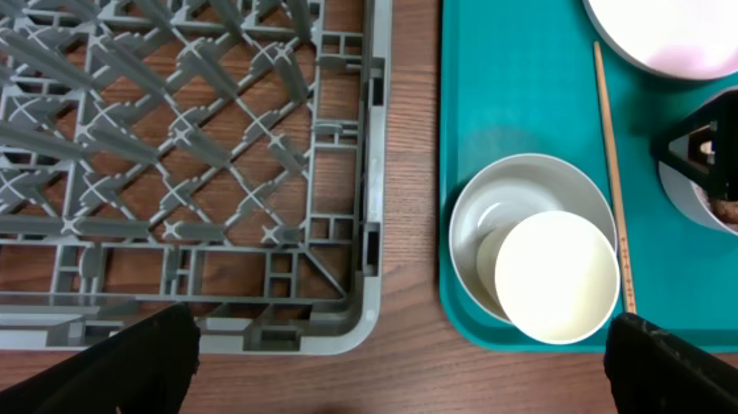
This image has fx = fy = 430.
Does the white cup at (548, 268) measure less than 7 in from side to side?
yep
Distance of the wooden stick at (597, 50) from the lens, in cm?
36.7
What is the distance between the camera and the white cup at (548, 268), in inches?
9.9
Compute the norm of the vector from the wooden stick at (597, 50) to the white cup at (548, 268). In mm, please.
216
